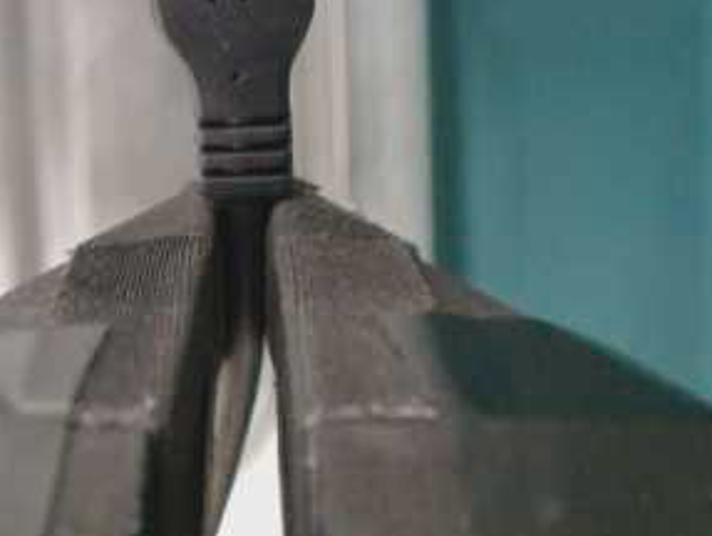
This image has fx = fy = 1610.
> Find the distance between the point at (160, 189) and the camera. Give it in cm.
18.9 cm.
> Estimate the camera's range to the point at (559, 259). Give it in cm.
22.4 cm.
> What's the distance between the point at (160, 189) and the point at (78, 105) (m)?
0.014 m.
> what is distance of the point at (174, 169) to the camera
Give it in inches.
7.4 in.
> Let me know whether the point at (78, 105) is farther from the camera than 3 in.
Yes.
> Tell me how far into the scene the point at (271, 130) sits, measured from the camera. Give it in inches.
6.0 in.
